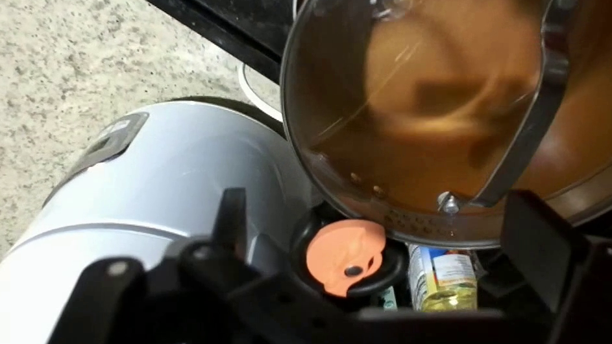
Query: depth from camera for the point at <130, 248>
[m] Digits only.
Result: 0.295
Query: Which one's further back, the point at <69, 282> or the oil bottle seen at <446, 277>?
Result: oil bottle seen at <446, 277>
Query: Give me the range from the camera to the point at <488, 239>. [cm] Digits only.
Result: 31.9
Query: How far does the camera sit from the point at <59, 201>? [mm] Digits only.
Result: 355
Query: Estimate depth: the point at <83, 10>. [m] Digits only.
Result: 0.433
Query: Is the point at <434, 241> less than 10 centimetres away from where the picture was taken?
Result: No
